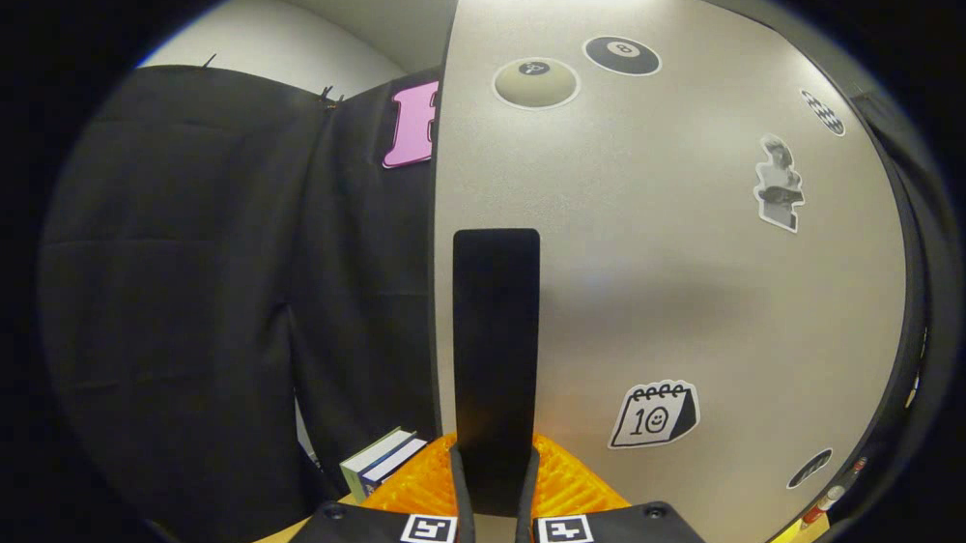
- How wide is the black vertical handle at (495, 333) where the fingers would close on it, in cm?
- About 3.1 cm
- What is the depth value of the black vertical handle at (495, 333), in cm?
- About 11.4 cm
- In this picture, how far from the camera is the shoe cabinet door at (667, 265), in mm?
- About 138 mm
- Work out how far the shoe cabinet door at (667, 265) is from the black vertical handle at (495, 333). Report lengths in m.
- About 0.093 m
